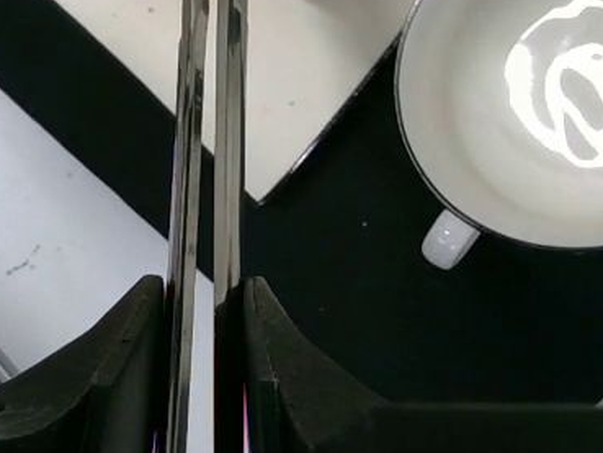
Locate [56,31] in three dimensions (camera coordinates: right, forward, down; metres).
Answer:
(-0.136, 0.340, -0.108)

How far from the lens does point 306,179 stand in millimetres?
286

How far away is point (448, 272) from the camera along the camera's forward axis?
26.4cm

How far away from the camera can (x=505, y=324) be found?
0.843ft

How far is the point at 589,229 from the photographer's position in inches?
7.95

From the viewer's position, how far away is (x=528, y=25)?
22.5 centimetres

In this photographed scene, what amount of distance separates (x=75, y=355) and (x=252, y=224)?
210mm

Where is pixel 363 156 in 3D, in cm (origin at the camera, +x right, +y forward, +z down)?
(2.5, 27.2, -2.9)

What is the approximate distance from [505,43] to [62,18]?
0.768 ft

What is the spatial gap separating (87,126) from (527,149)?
226mm

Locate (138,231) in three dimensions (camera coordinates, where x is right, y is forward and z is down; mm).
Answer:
(-91, 348, 3)

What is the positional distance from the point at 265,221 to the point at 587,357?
0.140 m

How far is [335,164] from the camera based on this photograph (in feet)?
0.913

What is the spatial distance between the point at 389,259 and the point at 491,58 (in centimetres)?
9.0

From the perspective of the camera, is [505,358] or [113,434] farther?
[505,358]

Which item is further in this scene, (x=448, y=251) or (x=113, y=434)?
(x=448, y=251)

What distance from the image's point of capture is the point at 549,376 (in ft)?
0.829

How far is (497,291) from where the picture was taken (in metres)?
0.257

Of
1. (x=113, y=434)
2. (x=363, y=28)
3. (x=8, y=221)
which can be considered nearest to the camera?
(x=113, y=434)

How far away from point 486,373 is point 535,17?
134 millimetres

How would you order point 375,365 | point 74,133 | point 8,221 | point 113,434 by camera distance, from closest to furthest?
point 113,434 < point 375,365 < point 74,133 < point 8,221

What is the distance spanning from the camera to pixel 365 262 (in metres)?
0.279
